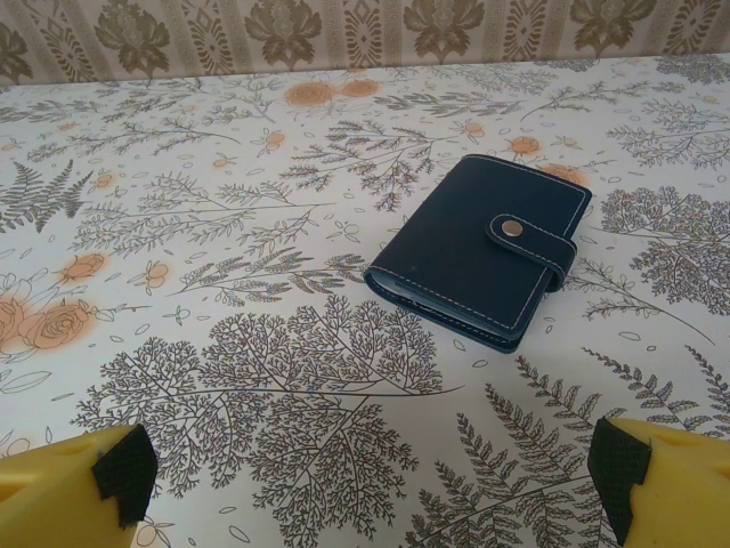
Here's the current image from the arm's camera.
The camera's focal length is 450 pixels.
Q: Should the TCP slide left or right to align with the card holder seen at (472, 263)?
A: right
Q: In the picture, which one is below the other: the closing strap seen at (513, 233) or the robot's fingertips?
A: the robot's fingertips
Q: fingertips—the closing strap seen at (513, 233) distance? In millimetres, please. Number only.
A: 143
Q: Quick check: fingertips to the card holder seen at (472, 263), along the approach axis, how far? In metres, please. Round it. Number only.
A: 0.12
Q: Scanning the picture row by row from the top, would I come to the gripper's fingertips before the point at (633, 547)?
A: yes
